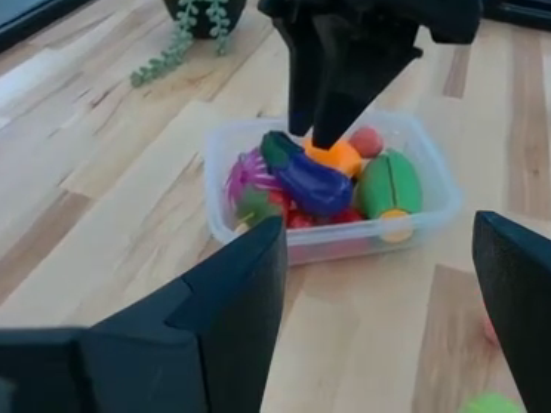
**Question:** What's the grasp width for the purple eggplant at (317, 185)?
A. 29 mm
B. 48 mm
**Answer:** A. 29 mm

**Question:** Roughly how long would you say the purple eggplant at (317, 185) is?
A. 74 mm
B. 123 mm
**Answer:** A. 74 mm

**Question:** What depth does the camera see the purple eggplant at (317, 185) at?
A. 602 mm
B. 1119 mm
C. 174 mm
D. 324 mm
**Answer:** D. 324 mm

